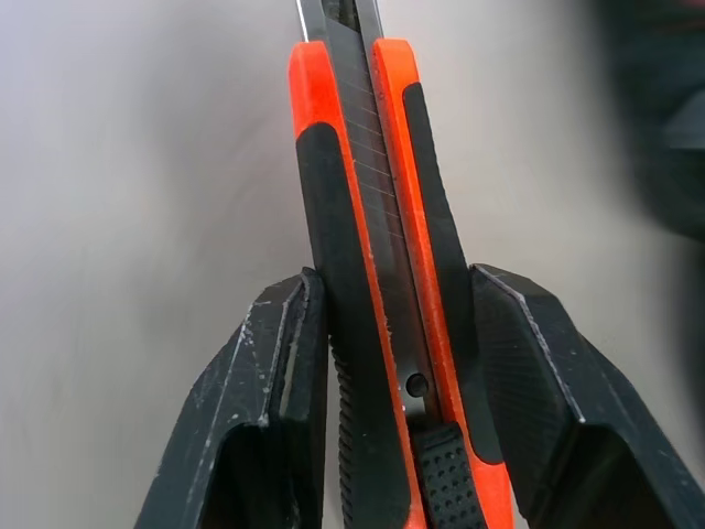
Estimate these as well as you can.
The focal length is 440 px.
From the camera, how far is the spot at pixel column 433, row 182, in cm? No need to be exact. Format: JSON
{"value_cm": 10}
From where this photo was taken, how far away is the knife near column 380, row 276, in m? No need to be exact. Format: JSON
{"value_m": 0.10}
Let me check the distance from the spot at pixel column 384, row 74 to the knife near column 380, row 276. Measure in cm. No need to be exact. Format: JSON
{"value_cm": 5}
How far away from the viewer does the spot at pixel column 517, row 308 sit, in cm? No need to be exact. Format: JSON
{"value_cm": 7}
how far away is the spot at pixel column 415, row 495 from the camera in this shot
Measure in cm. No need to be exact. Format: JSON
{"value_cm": 9}
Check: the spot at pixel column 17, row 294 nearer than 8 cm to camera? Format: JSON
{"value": false}
